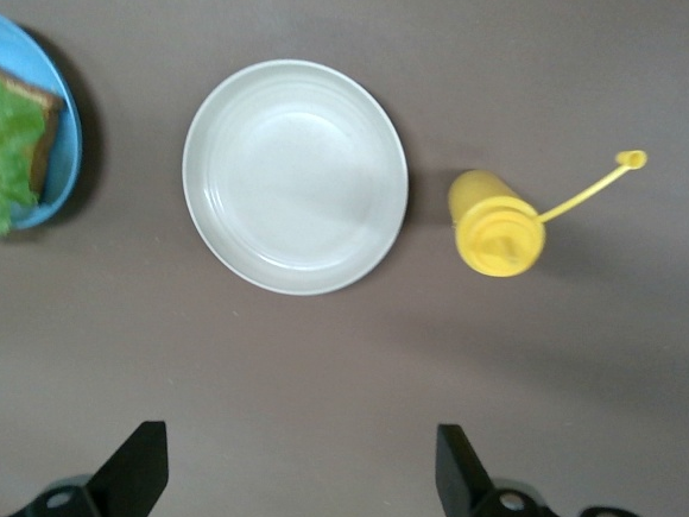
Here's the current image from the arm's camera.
[INFO] point (615, 239) z distance from camera: 15.0 in
[INFO] farther from viewpoint point (394, 503) vs point (516, 503): point (394, 503)
[INFO] point (594, 77) depth: 13.8 in
[INFO] depth of point (504, 92): 14.4 in
[INFO] point (481, 121) distance from viewpoint: 14.7 in
[INFO] point (351, 36) observed depth: 14.7 in
[INFO] point (516, 503) / point (504, 92) distance: 13.2 in
